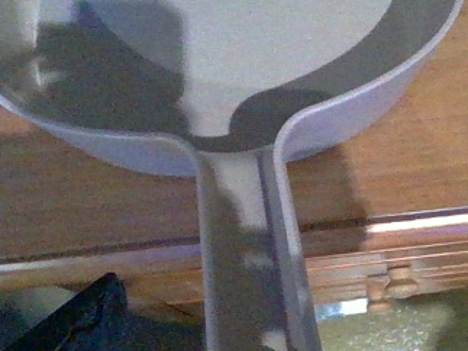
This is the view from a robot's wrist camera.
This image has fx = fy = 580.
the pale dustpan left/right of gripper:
left
